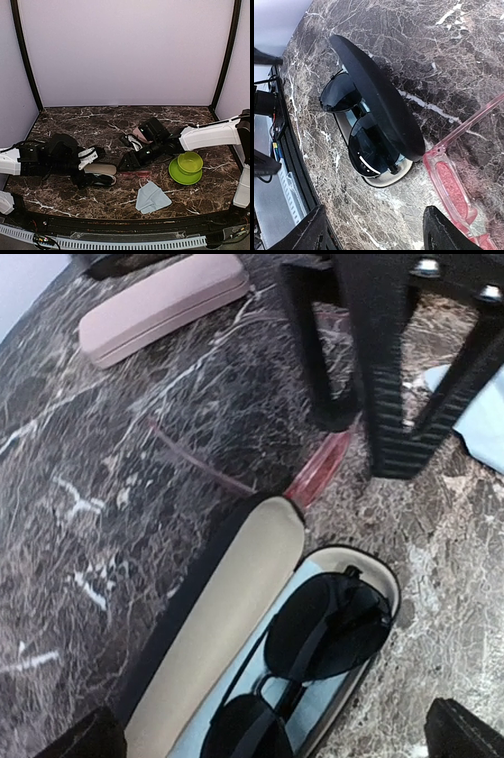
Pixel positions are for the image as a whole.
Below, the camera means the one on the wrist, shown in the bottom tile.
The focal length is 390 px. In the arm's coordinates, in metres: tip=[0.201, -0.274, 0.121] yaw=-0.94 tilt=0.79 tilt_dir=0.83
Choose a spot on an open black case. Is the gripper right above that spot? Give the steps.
Open black case: at (377, 572)
Where the gripper would land: (314, 696)
Error right in the image ≈ 0.035 m
Error up in the image ≈ 0.061 m
Image right, in the arm's axes = (cos(yaw), sin(yaw)) = (cos(-0.94), sin(-0.94)) = (0.590, -0.808)
Image up, in the arm's axes = (-sin(yaw), cos(yaw)) = (0.808, 0.590)
Move = error right × image right + error up × image up = 0.035 × (0.590, -0.808) + 0.061 × (0.808, 0.590) = (0.070, 0.008) m
Goal = tip + move = (0.201, -0.274) + (0.070, 0.008) = (0.271, -0.266) m
Distance to move = √(0.070² + 0.008²) = 0.070 m
Lined up (within 0.02 m)? 0.070 ≥ 0.02, so no
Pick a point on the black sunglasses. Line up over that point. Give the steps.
Black sunglasses: at (300, 666)
Where the gripper would land: (314, 696)
Error right in the image ≈ -0.005 m
Error up in the image ≈ 0.016 m
Image right, in the arm's axes = (cos(yaw), sin(yaw)) = (cos(-0.94), sin(-0.94)) = (0.590, -0.808)
Image up, in the arm's axes = (-sin(yaw), cos(yaw)) = (0.808, 0.590)
Move = error right × image right + error up × image up = -0.005 × (0.590, -0.808) + 0.016 × (0.808, 0.590) = (0.010, 0.013) m
Goal = tip + move = (0.201, -0.274) + (0.010, 0.013) = (0.211, -0.261) m
Distance to move = √(0.010² + 0.013²) = 0.016 m
Already lined up (within 0.02 m)? 0.016 < 0.02, so yes
